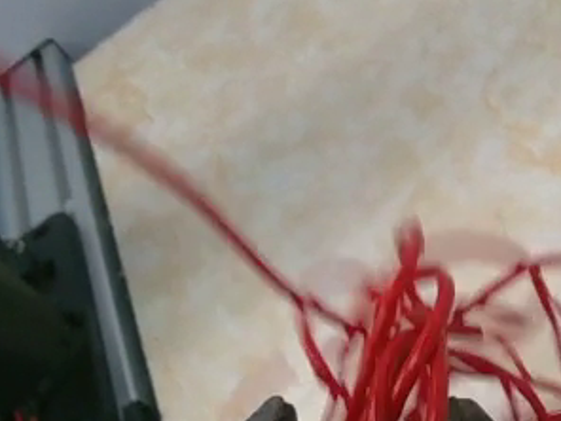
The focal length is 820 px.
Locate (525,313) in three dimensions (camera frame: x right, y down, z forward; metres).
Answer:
(0.088, 0.037, 0.284)

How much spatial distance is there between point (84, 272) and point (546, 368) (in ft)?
0.839

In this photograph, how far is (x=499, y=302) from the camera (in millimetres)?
293

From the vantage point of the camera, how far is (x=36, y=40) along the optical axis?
2.106 ft

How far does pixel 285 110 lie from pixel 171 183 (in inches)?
2.86

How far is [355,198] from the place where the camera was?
0.369 meters

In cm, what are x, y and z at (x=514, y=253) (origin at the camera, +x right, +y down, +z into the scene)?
(8.9, 1.6, 30.3)

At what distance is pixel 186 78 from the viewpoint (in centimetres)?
51.0

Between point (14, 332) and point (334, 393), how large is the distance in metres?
0.149

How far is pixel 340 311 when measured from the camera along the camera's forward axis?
334 millimetres

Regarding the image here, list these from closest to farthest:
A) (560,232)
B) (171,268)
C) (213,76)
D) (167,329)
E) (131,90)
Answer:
(560,232)
(167,329)
(171,268)
(213,76)
(131,90)

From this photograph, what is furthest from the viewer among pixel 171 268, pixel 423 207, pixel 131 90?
pixel 131 90

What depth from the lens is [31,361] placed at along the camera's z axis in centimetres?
37.6

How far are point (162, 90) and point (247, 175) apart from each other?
4.81 inches

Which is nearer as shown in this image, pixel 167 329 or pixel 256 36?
pixel 167 329

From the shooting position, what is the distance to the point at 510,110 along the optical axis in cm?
35.0

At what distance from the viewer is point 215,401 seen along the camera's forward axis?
0.341 meters

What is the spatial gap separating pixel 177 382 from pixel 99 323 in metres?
0.066

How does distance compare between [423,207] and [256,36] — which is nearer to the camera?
[423,207]

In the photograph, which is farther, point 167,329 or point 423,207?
point 167,329

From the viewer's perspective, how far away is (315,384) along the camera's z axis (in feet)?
1.042

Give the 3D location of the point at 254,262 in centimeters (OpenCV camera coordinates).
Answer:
(-1.1, 2.4, 38.0)
